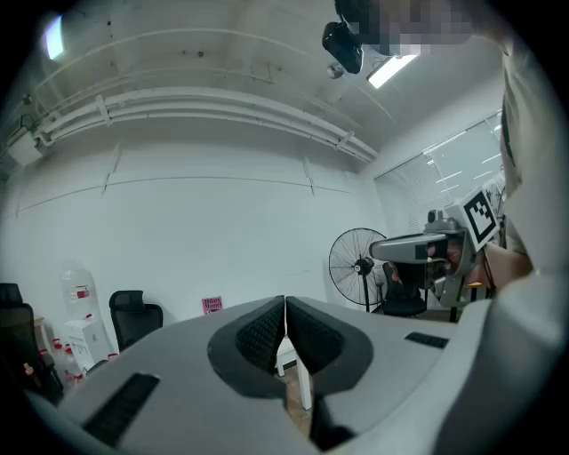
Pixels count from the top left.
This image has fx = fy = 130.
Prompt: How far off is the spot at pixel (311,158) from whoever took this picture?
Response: about 2.029 m

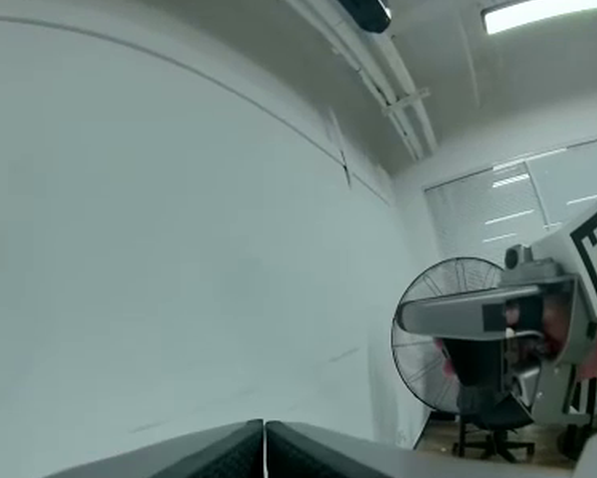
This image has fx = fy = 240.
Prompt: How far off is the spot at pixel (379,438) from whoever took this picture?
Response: about 0.992 m

